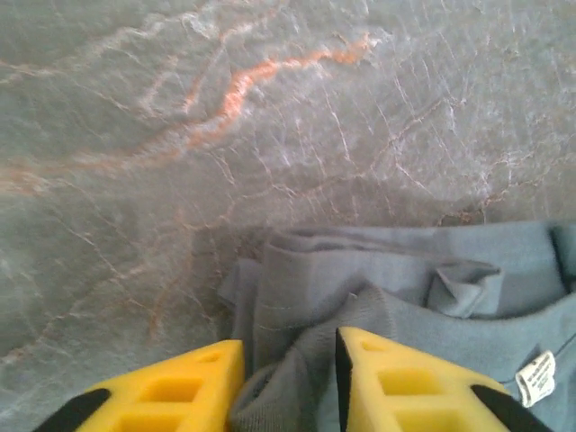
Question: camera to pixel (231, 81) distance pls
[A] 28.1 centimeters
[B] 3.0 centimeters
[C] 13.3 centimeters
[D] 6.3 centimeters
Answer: C

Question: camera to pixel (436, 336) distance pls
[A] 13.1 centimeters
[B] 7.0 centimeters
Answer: A

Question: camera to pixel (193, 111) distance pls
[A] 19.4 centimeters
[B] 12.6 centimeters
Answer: B

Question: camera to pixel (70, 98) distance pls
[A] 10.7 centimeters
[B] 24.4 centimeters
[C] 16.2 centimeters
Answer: A

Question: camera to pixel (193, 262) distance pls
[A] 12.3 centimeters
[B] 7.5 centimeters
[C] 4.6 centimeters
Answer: A

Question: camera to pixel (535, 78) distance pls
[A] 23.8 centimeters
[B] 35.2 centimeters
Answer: A

